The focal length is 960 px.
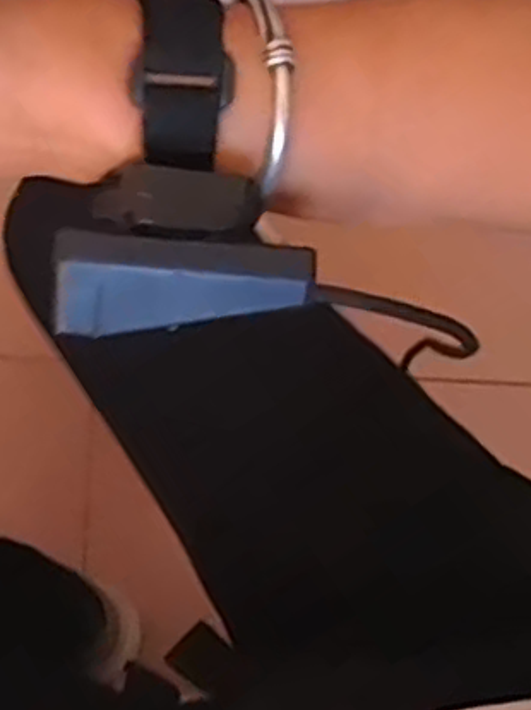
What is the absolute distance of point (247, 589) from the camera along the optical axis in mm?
512

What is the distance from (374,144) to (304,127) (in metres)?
0.02

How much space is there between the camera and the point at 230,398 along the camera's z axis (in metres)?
0.51

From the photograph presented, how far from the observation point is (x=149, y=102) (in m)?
0.25

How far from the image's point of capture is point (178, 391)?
514 mm

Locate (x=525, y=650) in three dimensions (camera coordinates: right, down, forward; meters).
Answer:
(0.119, 0.135, 0.489)

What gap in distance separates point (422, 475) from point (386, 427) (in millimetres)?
29

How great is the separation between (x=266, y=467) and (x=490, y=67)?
0.959 feet

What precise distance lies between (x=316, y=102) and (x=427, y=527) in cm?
29.7

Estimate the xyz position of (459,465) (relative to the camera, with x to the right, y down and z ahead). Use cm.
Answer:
(9.5, 5.3, 50.9)

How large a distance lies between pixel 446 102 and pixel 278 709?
1.080 ft

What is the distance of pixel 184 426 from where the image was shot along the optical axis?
51.4 centimetres

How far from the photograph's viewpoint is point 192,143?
256 millimetres

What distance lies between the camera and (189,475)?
51.5 cm

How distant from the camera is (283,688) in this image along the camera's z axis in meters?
0.49

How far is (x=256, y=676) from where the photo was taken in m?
0.49

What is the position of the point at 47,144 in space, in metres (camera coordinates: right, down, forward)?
(-0.061, -0.059, 0.258)

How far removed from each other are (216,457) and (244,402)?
0.03 meters
